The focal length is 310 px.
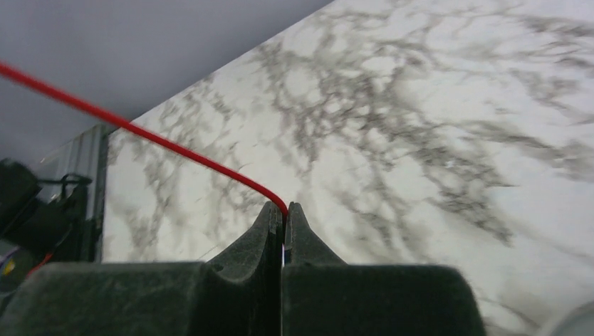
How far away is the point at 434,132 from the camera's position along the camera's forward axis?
0.33m

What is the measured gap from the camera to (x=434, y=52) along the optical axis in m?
0.42

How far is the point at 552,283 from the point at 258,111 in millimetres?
392

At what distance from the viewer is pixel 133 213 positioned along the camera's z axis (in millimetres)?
429

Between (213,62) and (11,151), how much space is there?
44.3 cm

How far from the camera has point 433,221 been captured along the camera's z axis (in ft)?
0.89

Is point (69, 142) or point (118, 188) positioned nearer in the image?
point (118, 188)

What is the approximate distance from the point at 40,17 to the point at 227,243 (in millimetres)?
517

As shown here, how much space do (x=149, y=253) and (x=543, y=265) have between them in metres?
0.39

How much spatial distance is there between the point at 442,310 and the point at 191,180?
42.9 cm

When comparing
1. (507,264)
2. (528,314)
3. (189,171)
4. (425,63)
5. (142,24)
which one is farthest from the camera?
(142,24)

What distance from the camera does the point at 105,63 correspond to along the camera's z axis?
1.928ft

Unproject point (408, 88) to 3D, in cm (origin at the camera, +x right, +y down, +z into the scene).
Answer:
(14.1, -10.1, 39.1)

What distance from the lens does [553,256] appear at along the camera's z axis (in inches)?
8.84

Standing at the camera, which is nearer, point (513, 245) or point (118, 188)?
point (513, 245)

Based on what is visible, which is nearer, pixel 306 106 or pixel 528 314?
pixel 528 314

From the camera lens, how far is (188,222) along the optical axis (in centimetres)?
37.9

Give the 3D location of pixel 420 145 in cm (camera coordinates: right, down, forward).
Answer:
(13.2, -2.4, 32.9)

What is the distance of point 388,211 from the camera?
29.4 cm

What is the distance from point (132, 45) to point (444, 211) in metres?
0.61

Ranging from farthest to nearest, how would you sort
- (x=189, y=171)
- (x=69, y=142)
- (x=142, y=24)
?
1. (x=69, y=142)
2. (x=142, y=24)
3. (x=189, y=171)

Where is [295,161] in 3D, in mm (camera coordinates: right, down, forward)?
(-2, -7, 379)

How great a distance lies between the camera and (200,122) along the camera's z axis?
1.694 feet
